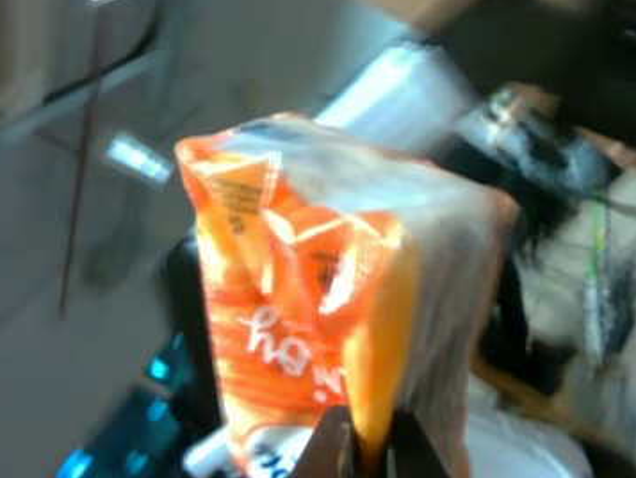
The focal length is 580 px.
camera-to-pixel (x=230, y=88) distance:
3.61m
camera-to-pixel (x=405, y=391) distance:
0.09m
camera-to-pixel (x=415, y=421) distance:
0.08m
